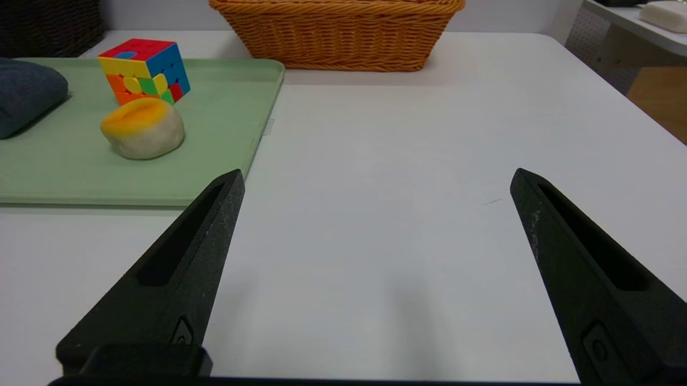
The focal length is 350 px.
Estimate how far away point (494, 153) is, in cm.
31.1
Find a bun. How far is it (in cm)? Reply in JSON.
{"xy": [143, 129], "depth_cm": 28.3}
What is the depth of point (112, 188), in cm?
27.7
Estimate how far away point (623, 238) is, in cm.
23.6
